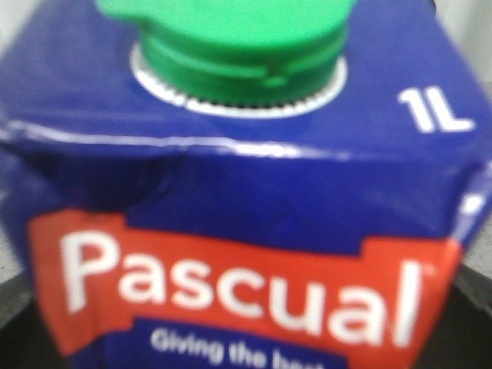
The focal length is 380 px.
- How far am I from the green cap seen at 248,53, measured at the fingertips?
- 7.7 cm.
